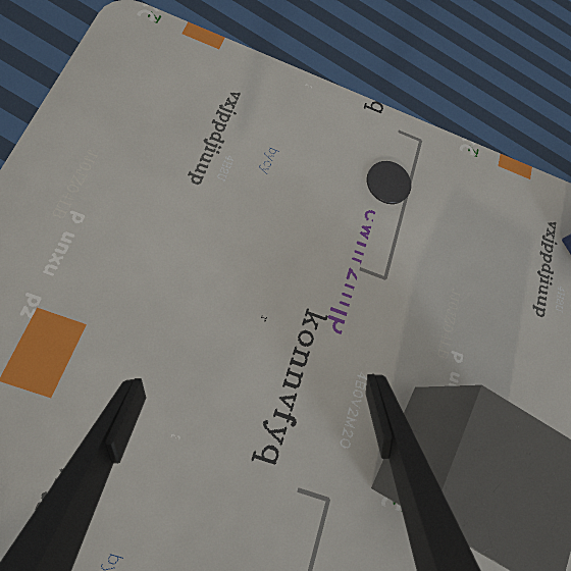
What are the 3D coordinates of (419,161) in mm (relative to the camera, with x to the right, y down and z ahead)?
(76, -70, 233)

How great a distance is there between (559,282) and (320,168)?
148mm

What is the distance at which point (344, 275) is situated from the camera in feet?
0.677

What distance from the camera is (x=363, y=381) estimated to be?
0.194 meters

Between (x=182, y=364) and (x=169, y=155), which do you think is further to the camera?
(x=169, y=155)

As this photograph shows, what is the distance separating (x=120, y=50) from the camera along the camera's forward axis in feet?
0.706

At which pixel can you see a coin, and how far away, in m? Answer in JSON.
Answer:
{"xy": [388, 183], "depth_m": 0.223}

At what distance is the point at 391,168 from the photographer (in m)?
0.226

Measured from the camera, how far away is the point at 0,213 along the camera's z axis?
183mm

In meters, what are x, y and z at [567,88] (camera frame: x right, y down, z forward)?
(0.186, -0.130, 0.271)

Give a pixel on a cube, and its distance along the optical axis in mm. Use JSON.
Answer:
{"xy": [495, 474], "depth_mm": 143}

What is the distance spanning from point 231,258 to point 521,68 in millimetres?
232

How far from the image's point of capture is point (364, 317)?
7.98 inches

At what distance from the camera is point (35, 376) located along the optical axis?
0.555ft

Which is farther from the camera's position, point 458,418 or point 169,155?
point 169,155

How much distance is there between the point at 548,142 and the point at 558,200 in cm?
4.0

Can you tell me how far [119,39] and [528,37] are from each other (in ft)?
0.857

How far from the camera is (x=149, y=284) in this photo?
0.187 meters

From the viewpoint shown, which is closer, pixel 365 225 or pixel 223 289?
pixel 223 289
